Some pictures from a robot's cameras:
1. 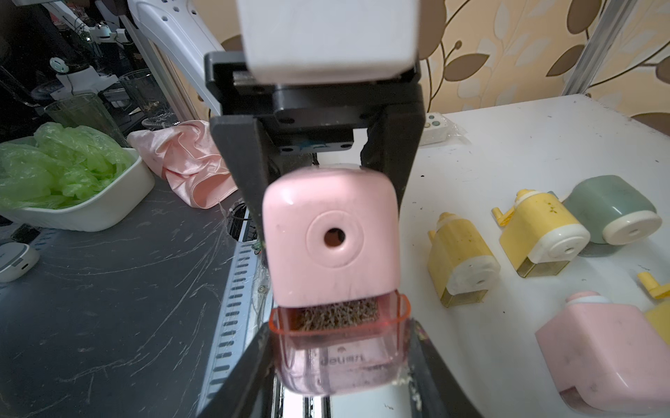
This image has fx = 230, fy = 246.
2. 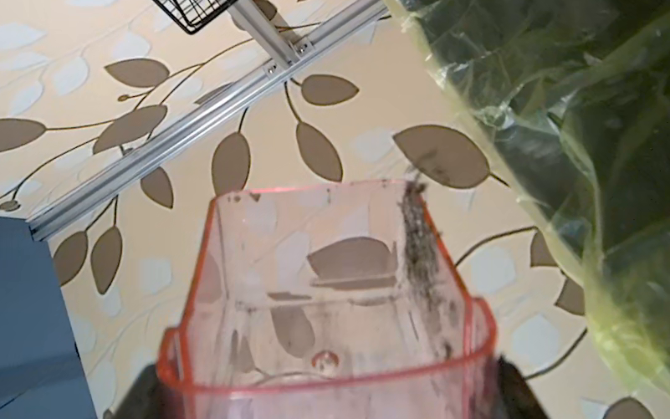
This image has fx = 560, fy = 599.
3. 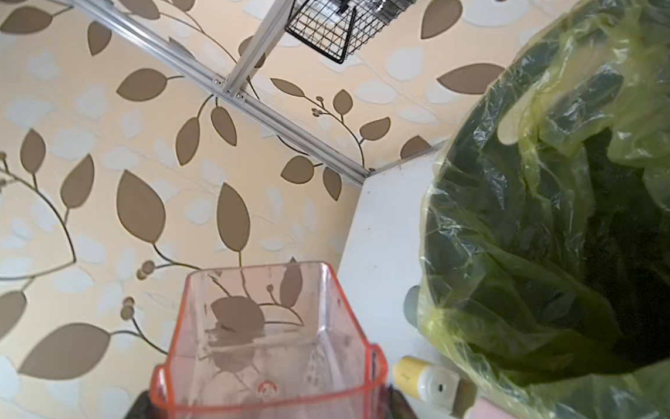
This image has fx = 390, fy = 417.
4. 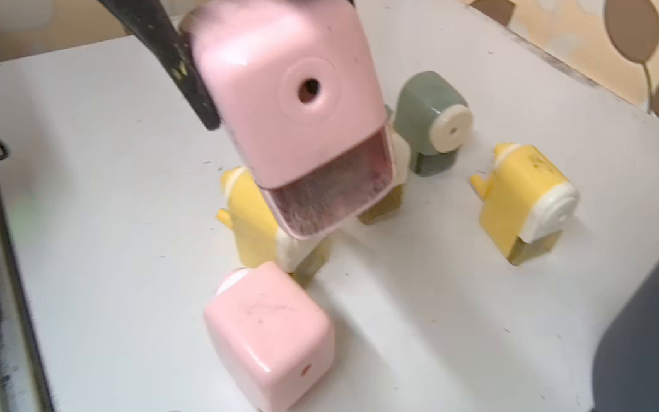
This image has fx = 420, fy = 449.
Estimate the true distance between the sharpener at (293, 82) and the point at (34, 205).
About 370 millimeters.
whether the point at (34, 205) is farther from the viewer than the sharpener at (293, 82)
Yes.
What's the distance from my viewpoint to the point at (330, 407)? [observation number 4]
About 294 millimeters.
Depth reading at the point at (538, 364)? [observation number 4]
About 308 millimeters.
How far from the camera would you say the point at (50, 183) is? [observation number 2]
About 945 millimeters.
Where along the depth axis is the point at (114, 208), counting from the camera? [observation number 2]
About 1030 millimeters.
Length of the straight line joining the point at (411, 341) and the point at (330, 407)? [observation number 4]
About 76 millimeters.
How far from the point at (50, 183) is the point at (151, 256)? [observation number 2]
About 202 millimeters.
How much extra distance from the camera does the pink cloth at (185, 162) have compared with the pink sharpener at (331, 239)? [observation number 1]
About 386 millimeters.
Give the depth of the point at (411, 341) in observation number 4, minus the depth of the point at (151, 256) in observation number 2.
-682 millimeters.
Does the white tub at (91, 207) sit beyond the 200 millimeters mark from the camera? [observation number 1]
Yes.
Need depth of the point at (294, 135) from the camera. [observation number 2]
About 927 millimeters.
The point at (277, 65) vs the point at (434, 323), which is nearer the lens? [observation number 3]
The point at (434, 323).
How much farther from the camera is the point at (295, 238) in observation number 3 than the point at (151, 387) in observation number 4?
655 millimeters.
